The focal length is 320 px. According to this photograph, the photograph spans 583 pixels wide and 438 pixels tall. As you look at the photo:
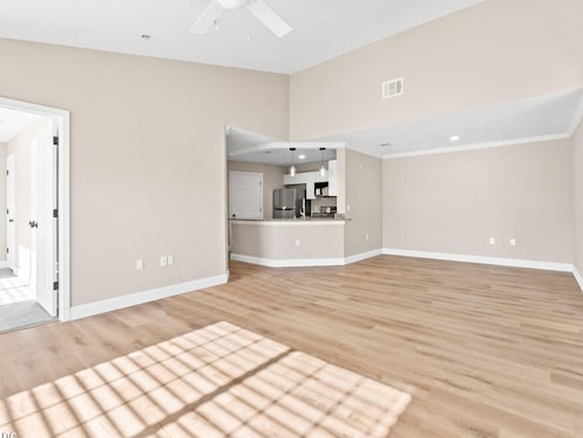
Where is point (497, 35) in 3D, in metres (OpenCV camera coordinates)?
(2.39, -2.15, 3.90)

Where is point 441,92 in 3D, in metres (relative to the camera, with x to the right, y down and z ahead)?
(1.94, -1.67, 4.34)

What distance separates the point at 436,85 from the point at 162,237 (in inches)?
164

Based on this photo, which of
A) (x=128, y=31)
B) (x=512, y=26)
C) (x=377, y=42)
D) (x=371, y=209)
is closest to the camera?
(x=128, y=31)

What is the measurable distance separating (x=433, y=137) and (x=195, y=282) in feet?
16.1

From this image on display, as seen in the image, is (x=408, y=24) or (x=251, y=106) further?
(x=251, y=106)

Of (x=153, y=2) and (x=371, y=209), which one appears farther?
(x=371, y=209)

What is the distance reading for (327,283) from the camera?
507 centimetres

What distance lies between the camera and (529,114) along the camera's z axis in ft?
15.1

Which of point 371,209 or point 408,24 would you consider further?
point 371,209

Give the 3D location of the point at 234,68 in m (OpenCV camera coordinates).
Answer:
(-0.92, -2.37, 4.88)

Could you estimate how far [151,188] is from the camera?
3.99 metres

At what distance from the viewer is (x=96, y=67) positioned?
3.48 m

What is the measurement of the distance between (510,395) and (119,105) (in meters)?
4.53

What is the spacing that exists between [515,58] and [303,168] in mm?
6080

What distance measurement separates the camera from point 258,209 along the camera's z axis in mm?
9177

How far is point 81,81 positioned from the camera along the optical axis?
3.37 m

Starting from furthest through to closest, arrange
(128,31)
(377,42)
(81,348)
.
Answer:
1. (377,42)
2. (128,31)
3. (81,348)

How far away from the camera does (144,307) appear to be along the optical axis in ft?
12.4

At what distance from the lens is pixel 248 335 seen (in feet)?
10.1

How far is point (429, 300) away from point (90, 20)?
499 centimetres

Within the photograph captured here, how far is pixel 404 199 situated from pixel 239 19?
578 cm

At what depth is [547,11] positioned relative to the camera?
142 inches
